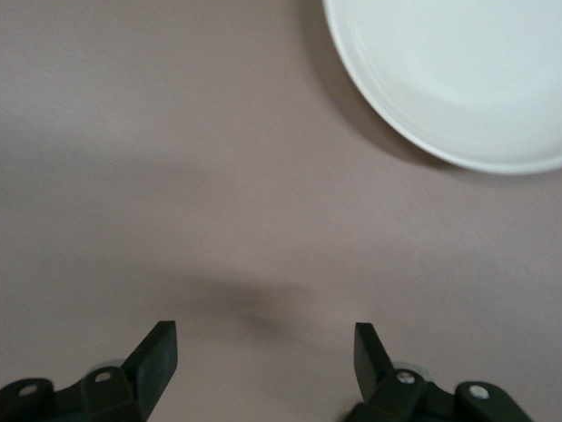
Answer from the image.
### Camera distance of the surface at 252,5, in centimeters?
19.9

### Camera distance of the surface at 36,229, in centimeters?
19.7

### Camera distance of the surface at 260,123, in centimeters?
20.2

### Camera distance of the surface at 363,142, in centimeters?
20.6

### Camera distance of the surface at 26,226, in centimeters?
19.7

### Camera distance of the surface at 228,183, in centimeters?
20.3

